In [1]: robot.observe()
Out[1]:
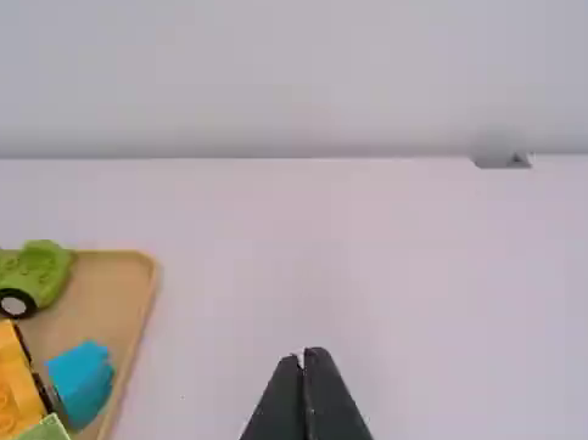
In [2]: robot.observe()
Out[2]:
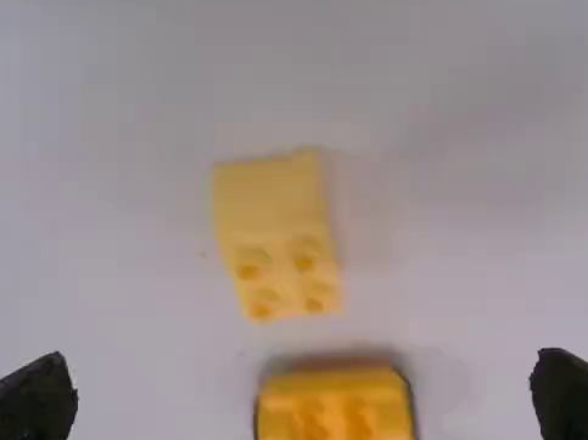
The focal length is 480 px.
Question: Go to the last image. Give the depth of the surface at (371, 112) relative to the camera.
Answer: 14 cm.

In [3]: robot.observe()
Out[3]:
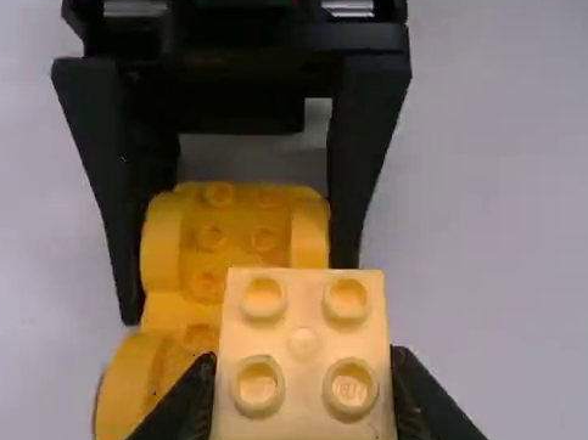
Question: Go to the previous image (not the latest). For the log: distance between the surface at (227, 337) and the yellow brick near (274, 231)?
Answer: 7 cm.

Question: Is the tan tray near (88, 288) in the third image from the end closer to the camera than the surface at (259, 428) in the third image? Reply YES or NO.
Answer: NO.

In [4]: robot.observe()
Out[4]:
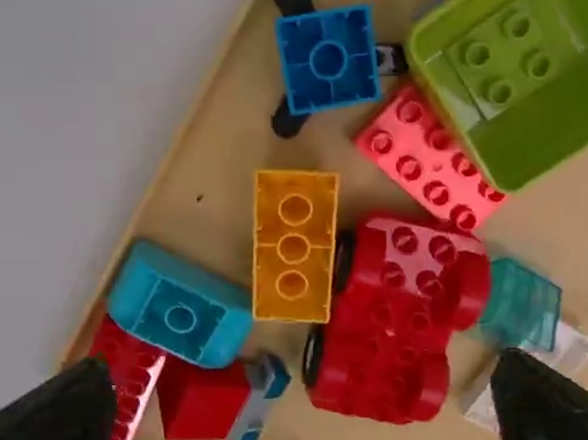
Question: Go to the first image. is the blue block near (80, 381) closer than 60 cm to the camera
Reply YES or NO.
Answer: YES.

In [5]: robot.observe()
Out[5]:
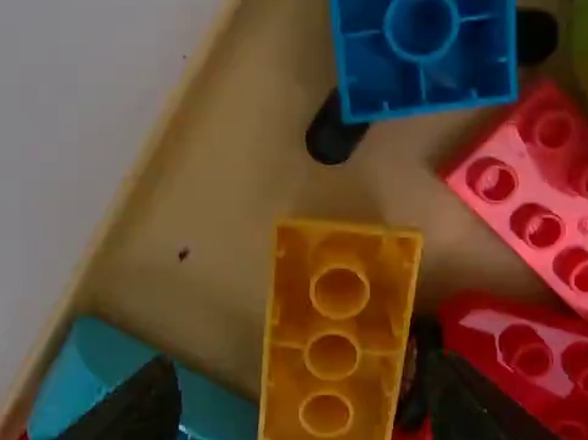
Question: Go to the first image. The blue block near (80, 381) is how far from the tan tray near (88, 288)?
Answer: 12 cm.

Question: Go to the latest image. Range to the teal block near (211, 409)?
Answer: 13 cm.

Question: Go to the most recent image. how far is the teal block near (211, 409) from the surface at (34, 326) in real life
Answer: 6 cm.

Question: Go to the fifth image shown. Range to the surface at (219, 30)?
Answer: 11 cm.

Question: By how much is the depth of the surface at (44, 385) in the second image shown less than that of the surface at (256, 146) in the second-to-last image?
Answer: 12 cm.

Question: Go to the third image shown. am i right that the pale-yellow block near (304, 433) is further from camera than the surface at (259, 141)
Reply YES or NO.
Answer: NO.

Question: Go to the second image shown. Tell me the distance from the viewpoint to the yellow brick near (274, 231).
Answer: 14 cm.

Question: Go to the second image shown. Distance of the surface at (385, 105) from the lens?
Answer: 14 cm.

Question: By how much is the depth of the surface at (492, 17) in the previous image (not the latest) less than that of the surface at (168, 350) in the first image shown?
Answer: 16 cm.

